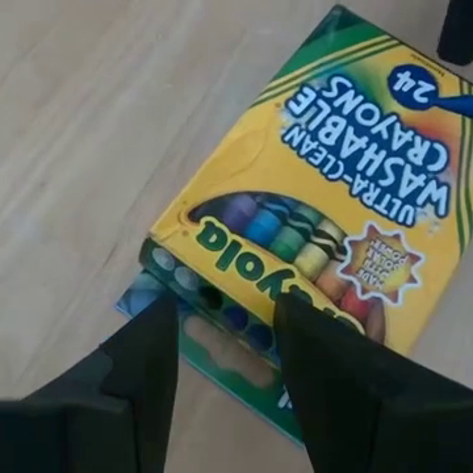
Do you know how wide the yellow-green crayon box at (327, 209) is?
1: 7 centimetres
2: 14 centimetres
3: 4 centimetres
1: 7 centimetres
